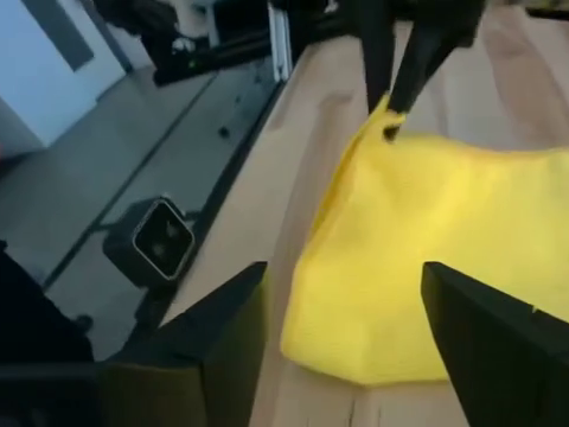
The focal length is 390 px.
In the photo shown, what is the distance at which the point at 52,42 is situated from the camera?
3293mm

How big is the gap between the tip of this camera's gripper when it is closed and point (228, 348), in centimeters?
4.9

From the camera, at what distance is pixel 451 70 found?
36.6cm

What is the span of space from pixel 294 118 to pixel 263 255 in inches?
7.63

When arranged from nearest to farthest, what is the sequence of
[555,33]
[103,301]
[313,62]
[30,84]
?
[555,33] < [313,62] < [103,301] < [30,84]

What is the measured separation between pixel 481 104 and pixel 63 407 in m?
0.341

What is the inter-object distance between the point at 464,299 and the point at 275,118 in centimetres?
36.9

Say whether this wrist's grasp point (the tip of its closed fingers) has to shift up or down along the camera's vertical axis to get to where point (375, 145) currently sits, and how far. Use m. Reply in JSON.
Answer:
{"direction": "up", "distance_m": 0.053}

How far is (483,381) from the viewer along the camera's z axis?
74 mm

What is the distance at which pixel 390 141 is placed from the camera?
202mm

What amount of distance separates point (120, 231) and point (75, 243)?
200.3cm

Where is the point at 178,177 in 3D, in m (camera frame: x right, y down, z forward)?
(-0.570, -0.198, 2.164)

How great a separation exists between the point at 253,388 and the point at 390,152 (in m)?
0.152

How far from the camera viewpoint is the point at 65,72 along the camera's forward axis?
339.2 cm

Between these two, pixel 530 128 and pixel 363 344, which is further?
pixel 530 128

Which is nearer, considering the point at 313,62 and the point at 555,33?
the point at 555,33

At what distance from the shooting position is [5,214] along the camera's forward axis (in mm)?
2620

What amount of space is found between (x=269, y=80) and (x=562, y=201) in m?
0.400

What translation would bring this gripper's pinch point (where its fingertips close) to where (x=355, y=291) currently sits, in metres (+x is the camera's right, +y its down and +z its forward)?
(0.016, 0.022, 0.091)

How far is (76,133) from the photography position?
3.437m

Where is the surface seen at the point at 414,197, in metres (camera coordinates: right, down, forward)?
(0.076, -0.009, 0.219)

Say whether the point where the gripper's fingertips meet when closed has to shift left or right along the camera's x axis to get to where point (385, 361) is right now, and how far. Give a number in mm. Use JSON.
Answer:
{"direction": "right", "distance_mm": 27}

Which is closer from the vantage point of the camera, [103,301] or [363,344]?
[363,344]

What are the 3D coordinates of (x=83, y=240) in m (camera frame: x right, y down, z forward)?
(-0.995, 0.133, 2.019)

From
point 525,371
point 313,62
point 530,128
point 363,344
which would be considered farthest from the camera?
point 313,62

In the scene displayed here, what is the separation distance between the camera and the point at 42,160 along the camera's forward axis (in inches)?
125.69

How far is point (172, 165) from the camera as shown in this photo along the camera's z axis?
2.307 metres
